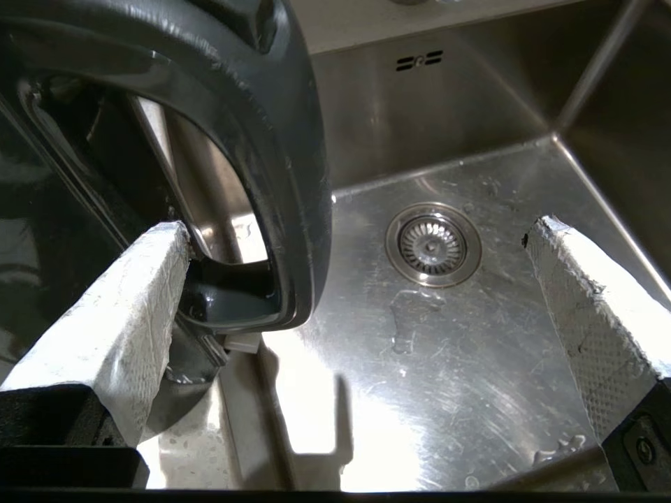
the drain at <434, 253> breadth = 0.117 meters.
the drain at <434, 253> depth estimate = 0.563 meters.
